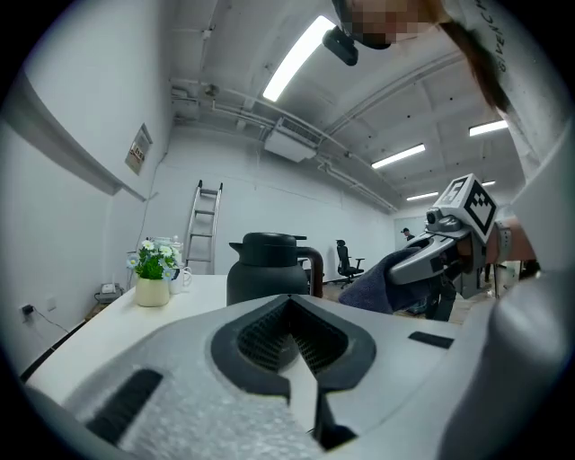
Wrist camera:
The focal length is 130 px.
Please determine how far apart point [351, 209] and the kettle near [266, 270] are. Measure in cm. Roughly is fine.
450 centimeters
Which lies at the greater depth: point [393, 148] or the kettle near [266, 270]?
Point [393, 148]
Depth reading at point [270, 216]? Measure in cm. Roughly is fine.
271 centimeters
Along the viewing direction, how far away is point [309, 238]? Measure in cm. Roughly is fine.
314 centimeters
farther from camera: point [331, 277] than point [351, 209]? True or false?
False
